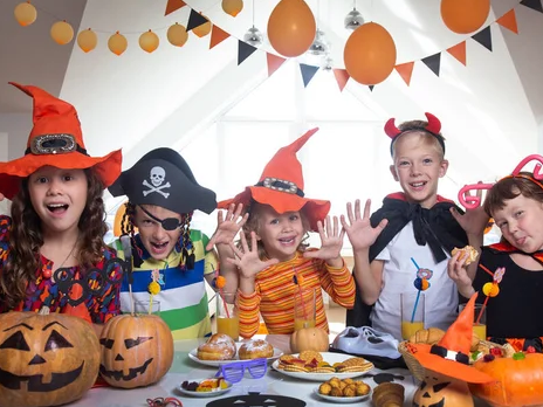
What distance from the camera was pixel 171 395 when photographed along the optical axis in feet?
5.42

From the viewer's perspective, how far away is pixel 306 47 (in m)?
4.37

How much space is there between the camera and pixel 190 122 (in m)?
10.1

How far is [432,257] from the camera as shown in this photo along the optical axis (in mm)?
2656

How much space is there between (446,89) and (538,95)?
6.96 feet

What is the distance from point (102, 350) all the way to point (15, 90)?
194 inches

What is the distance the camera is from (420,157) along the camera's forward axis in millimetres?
2645

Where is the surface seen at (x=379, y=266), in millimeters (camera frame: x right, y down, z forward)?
(402, 233, 2712)

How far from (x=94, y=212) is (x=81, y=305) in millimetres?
285

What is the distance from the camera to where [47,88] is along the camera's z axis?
6001 mm

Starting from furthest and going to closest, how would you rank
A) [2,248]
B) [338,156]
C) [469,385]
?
[338,156] > [2,248] > [469,385]

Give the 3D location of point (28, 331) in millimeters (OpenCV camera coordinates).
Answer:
(-512, 270, 1541)

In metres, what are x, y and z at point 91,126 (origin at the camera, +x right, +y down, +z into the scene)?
(-1.81, -0.77, 7.38)

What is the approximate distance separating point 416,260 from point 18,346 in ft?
5.08

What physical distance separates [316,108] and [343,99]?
0.41 metres

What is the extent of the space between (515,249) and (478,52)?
4.76 m

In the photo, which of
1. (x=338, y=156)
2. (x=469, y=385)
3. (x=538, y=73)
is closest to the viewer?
(x=469, y=385)

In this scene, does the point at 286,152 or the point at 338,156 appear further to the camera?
the point at 338,156

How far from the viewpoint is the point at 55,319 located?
1595 millimetres

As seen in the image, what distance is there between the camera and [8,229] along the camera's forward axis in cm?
203

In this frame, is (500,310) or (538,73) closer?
(500,310)

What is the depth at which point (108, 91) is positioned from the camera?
23.1ft

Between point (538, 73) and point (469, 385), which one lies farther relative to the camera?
point (538, 73)
